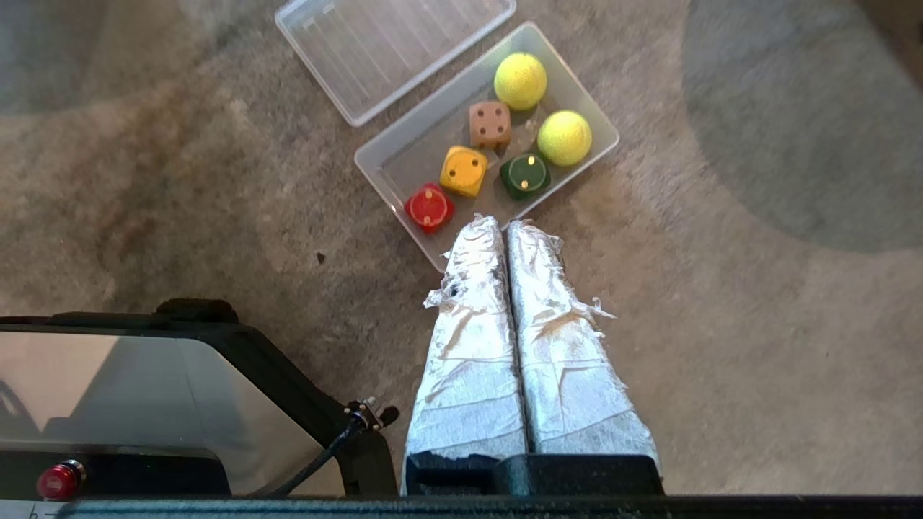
width (the yellow die seen at (466, 163)) ... 0.05m
distance from the lid seen at (373, 44) to the red die seen at (427, 206) ... 0.24m
the tennis ball seen at (520, 80) width (real) ... 0.06m
